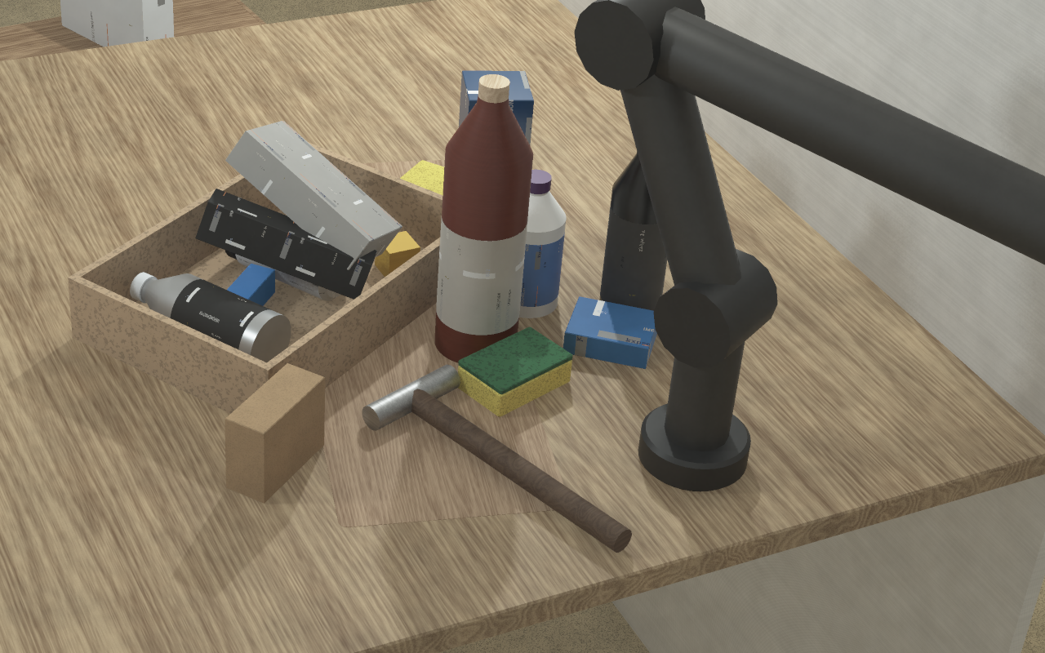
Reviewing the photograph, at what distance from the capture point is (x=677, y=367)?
1.788 meters

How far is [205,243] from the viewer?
6.840 feet

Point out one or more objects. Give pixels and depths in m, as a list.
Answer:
- box (312,190): 1.949 m

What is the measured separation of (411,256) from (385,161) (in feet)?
0.880

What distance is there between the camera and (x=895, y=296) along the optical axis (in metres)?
2.128

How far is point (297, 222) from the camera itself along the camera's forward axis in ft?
6.439

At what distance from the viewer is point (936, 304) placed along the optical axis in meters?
2.062

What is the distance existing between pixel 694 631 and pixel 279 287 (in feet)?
3.246

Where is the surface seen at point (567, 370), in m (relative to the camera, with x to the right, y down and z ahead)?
(0.047, 0.045, 1.941)

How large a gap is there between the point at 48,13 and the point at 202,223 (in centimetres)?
281.7

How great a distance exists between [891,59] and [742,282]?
44.5 cm

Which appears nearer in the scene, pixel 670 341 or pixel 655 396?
pixel 670 341

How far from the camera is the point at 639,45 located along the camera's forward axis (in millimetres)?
1625

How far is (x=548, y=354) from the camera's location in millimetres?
1933

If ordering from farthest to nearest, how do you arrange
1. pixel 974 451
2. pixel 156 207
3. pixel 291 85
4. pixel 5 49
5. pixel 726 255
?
pixel 5 49, pixel 291 85, pixel 156 207, pixel 974 451, pixel 726 255

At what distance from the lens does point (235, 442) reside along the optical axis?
68.37 inches

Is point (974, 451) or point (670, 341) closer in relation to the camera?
point (670, 341)

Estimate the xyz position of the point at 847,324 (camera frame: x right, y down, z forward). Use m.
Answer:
(0.361, -0.002, 2.084)
